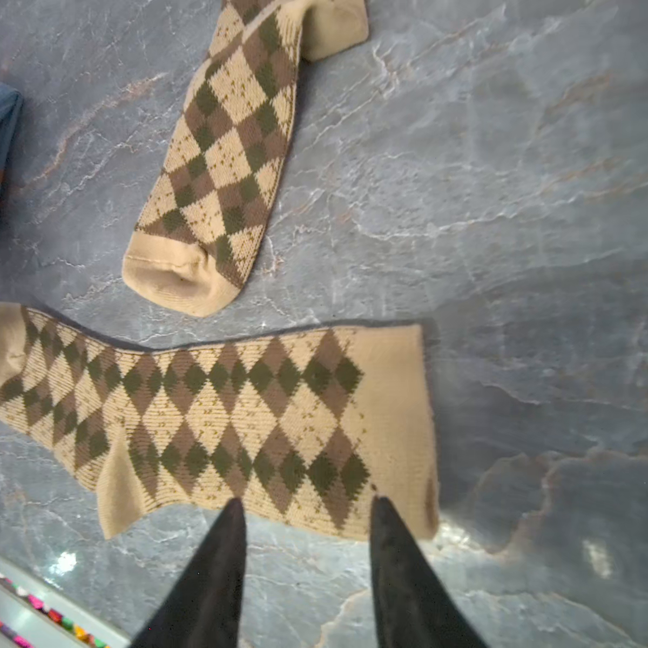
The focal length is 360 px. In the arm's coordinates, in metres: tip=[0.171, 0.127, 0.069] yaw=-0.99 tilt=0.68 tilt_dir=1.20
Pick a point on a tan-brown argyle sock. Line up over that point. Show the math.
Tan-brown argyle sock: pixel (289, 422)
Going straight down, the gripper lands at: (364, 463)
Gap right in the picture ≈ -0.034 m
Gap up in the picture ≈ 0.012 m
Picture right, in the arm's axes = (cos(yaw), sin(yaw)) = (cos(-0.99), sin(-0.99)) = (0.549, -0.836)
Picture up, in the arm's axes = (-sin(yaw), cos(yaw)) = (0.836, 0.549)
Move = gap right × picture right + gap up × picture up = -0.034 × (0.549, -0.836) + 0.012 × (0.836, 0.549) = (-0.009, 0.035) m
New position = tip + move = (0.171, 0.127) + (-0.009, 0.035) = (0.162, 0.162) m
Distance to move = √((-0.009)² + 0.035²) = 0.036 m
Lined up already (within 0.02 m)? 0.036 ≥ 0.02, so no
